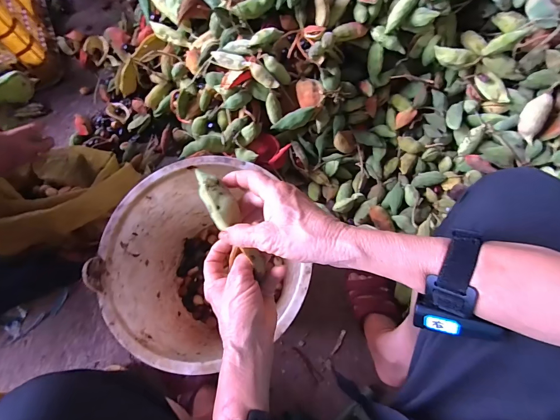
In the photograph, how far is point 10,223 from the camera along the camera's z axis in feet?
2.03

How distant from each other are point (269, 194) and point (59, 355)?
0.70 meters

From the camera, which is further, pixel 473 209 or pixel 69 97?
pixel 69 97

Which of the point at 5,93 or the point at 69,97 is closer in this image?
the point at 5,93

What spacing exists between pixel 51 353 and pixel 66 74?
77.2 cm

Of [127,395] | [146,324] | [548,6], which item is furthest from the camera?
[548,6]

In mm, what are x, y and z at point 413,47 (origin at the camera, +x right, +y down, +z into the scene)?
(288, -351, 698)

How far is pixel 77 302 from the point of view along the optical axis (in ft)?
2.45

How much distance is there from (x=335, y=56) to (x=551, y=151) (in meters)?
0.49

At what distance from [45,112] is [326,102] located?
0.82 m

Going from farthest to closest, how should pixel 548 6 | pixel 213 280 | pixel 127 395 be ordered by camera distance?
pixel 548 6
pixel 213 280
pixel 127 395

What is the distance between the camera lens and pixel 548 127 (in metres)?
0.67

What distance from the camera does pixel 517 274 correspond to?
0.736 ft

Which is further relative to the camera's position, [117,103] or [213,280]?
[117,103]

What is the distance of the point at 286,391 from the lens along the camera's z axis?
64.3 cm

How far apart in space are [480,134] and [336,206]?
33.2 cm

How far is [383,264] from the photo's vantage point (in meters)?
0.27

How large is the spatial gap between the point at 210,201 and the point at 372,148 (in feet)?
1.77

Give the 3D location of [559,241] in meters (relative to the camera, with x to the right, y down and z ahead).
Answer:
(0.223, 0.025, 0.258)

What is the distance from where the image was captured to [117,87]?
896mm

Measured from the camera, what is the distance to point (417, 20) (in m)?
0.63

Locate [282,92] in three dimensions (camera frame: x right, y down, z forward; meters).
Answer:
(0.006, -0.252, 0.690)

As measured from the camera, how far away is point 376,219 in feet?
2.22
